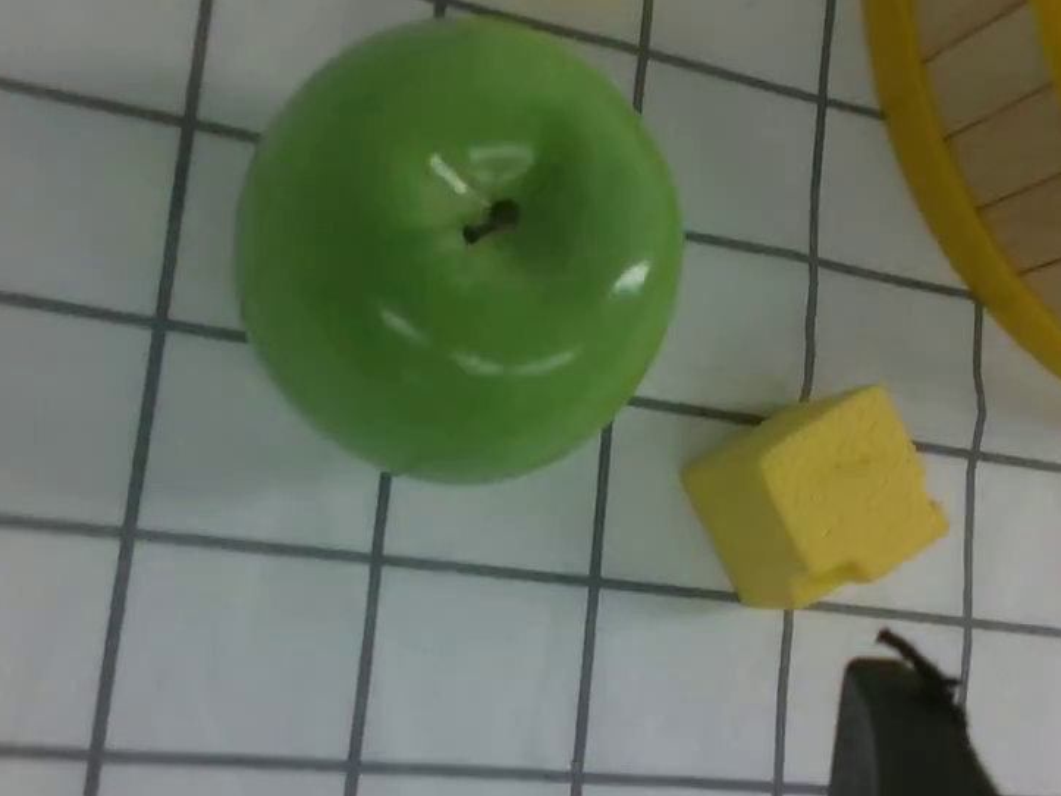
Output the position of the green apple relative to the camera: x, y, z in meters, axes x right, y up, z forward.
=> (-0.012, 0.030, 0.214)
